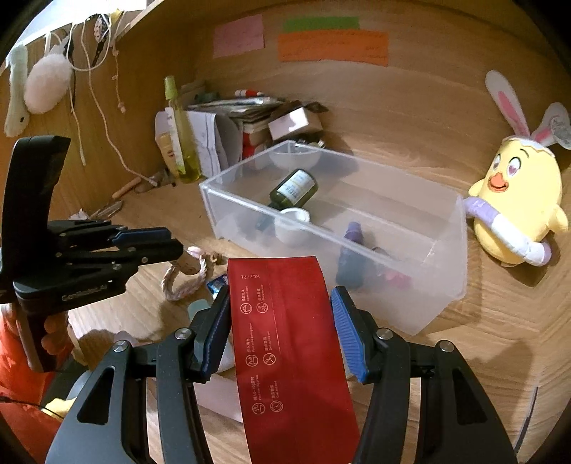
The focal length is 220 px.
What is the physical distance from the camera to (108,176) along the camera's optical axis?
0.36 m

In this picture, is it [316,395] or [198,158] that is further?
[198,158]

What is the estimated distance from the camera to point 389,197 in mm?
260

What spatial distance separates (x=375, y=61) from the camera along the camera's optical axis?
24.6 centimetres

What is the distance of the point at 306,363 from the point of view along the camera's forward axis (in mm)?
90

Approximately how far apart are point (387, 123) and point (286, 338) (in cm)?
36.5

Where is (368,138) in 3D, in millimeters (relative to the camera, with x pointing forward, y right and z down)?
(342, 155, -175)

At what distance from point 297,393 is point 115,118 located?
0.53m

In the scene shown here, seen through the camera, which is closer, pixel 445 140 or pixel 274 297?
pixel 274 297

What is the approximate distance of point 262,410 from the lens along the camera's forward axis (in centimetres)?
7.1

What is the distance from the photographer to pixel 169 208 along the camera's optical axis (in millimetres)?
337

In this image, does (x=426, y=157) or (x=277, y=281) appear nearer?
(x=277, y=281)

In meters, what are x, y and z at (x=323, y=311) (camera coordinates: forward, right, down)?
(0.111, 0.022, 0.039)

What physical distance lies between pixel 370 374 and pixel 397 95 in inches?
14.92

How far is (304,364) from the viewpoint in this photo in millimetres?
89

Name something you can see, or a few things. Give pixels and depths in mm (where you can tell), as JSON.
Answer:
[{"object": "yellow chick plush", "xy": [518, 211]}, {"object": "flat red packet", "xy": [286, 343], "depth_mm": 95}, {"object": "clear plastic bin", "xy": [421, 296]}]

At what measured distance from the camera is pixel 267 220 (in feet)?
0.61

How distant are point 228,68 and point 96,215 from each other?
436 mm
